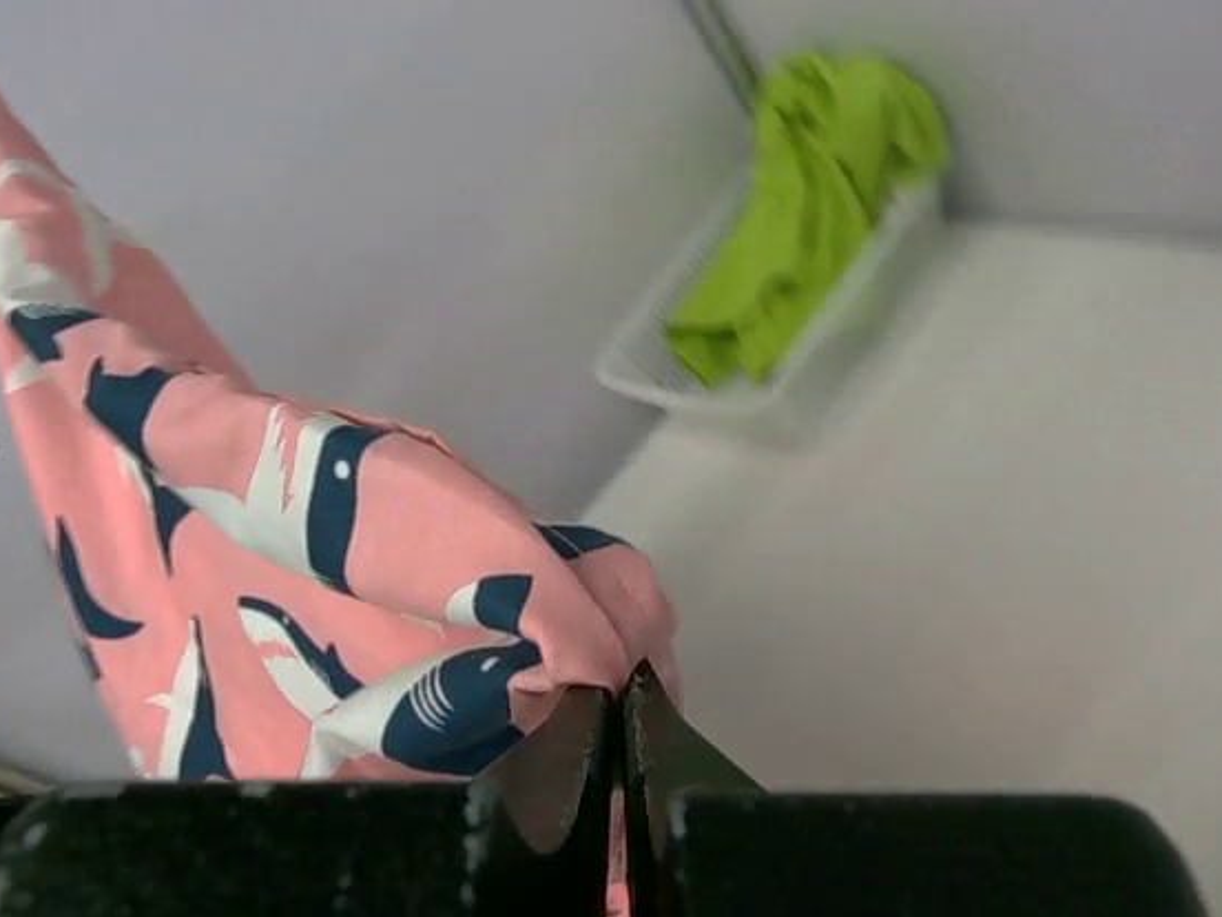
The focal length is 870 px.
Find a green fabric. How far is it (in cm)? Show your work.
Location: (851, 131)
Endpoints: (670, 344), (900, 69)
Span in pixels = √((900 − 670)² + (344 − 69)²) = 359 px
Physical span ≈ 34.0 cm
Distance = focal length × physical span ÷ span in pixels = 870 × 34.0 ÷ 359 = 82.4 cm
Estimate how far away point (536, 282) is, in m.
0.905
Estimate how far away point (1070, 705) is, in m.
0.558
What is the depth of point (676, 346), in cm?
94.7
